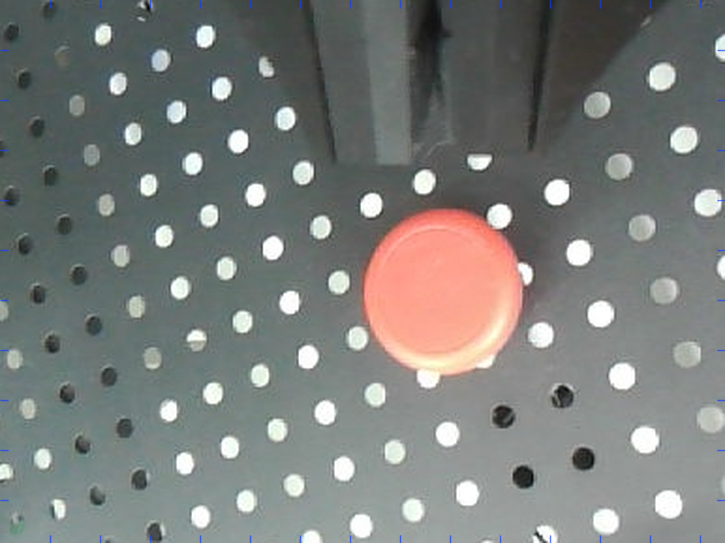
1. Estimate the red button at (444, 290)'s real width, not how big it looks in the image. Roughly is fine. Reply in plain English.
The span of the red button at (444, 290) from edge to edge is 0.04 m.
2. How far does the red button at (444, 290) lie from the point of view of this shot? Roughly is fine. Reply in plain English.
The image puts the red button at (444, 290) at a depth of 0.22 m.
